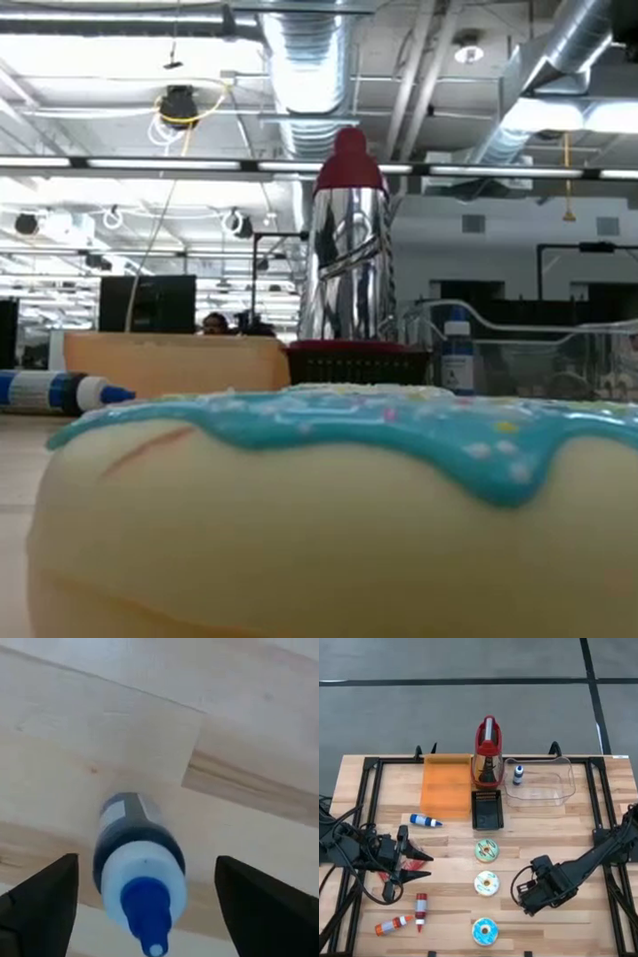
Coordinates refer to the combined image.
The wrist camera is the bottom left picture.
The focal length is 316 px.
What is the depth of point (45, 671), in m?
0.17
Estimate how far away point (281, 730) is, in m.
0.18
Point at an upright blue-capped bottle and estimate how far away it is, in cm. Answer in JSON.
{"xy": [137, 866], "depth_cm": 9.8}
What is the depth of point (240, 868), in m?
0.09
